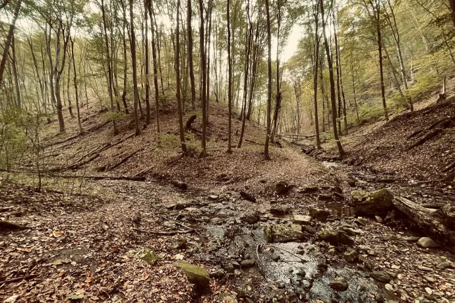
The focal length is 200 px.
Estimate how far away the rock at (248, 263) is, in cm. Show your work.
Opposite edges: (240, 264), (254, 262)
True span: about 37.3 cm
Apparent span = sqrt((254 - 240)^2 + (264 - 262)^2) = 14 px
Depth = focal length * true span / apparent span = 200 * 37.3 / 14 = 532.9 cm
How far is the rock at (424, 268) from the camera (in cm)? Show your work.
Opposite edges: (417, 267), (432, 270)
True span: about 36.3 cm
Apparent span = sqrt((432 - 417)^2 + (270 - 267)^2) = 15 px
Depth = focal length * true span / apparent span = 200 * 36.3 / 15 = 484.0 cm
